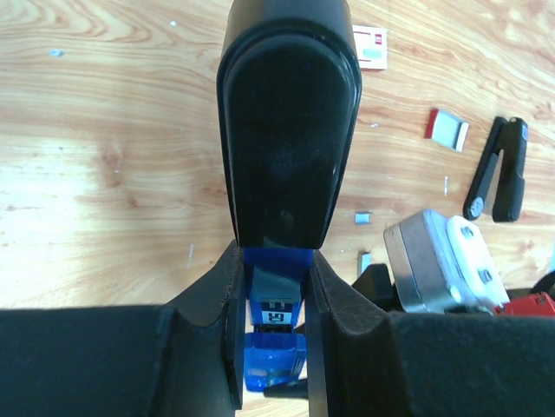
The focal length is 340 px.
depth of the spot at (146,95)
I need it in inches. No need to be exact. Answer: Around 10 inches.
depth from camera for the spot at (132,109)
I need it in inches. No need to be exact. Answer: 10 inches or so.
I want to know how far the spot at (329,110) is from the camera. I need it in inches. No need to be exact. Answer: I'd estimate 3 inches.
